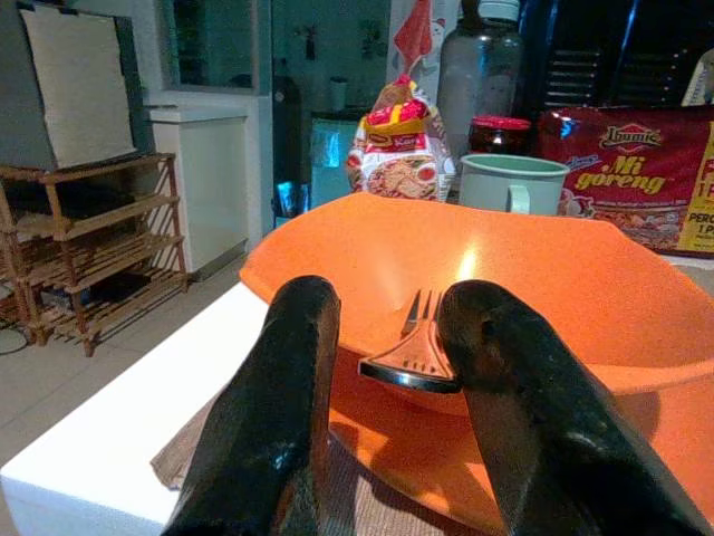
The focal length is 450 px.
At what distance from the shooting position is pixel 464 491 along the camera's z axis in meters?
0.137

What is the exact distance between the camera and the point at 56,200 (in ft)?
4.064

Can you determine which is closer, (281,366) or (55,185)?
(281,366)

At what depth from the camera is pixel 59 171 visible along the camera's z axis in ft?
4.095

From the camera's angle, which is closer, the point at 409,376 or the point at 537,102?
the point at 409,376

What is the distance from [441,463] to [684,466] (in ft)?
0.287

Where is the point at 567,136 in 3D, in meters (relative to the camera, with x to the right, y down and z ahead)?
(0.188, -0.113, 0.399)

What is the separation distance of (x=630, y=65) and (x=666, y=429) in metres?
0.518

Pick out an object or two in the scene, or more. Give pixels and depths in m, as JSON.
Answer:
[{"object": "metal fork", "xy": [413, 355], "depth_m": 0.116}]

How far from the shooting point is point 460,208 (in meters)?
0.275

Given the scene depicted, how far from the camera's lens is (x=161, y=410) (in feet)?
0.621

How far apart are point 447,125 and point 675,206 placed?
0.802ft

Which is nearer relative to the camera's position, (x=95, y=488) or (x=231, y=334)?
(x=95, y=488)

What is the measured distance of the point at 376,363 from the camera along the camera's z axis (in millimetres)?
103

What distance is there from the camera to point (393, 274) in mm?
250

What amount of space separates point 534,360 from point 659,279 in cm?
16.6

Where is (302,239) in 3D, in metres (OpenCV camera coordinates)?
(-0.027, -0.012, 0.227)

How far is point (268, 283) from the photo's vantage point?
0.159m
